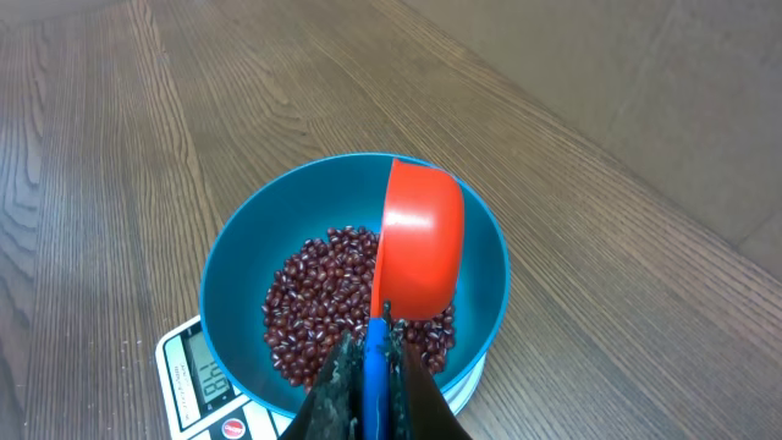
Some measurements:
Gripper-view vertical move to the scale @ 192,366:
down
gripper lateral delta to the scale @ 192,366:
13.6 cm to the left
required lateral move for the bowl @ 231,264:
left
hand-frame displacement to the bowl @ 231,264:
9.5 cm to the left, then 5.3 cm down, then 13.2 cm forward
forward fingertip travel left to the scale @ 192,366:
13.2 cm
